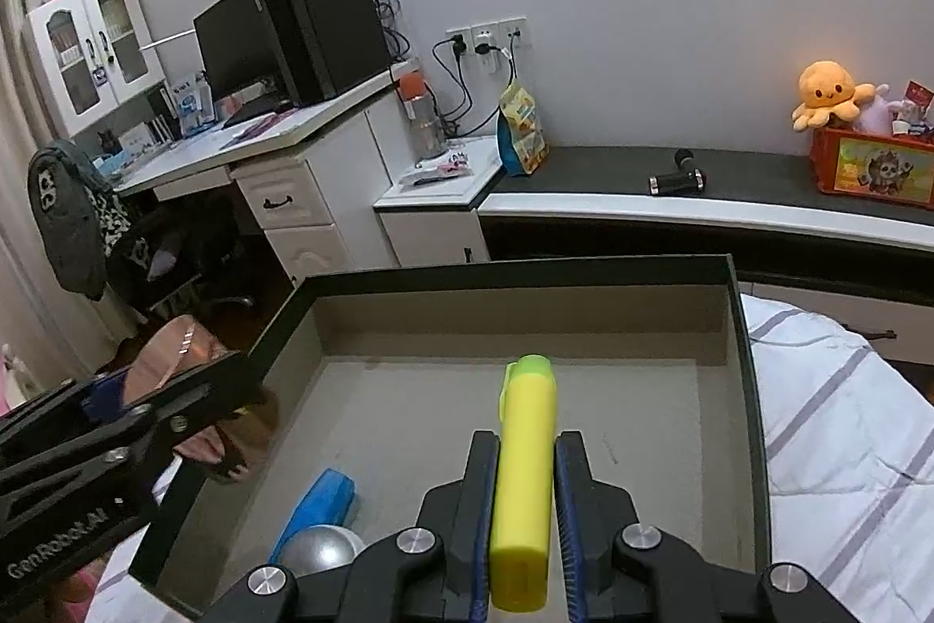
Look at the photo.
How wide is the yellow highlighter @ (530,395) where the fingers would close on it?

1.1 centimetres

Let me know the depth of the yellow highlighter @ (530,395).

12.3 centimetres

